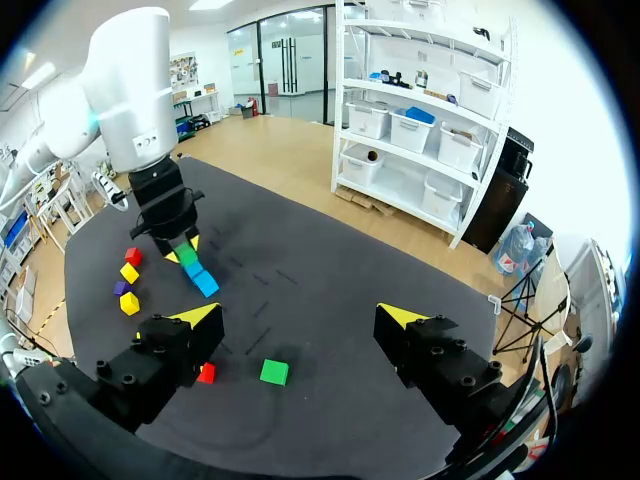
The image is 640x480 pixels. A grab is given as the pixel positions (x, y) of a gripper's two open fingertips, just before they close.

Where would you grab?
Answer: [[258, 369], [295, 378]]

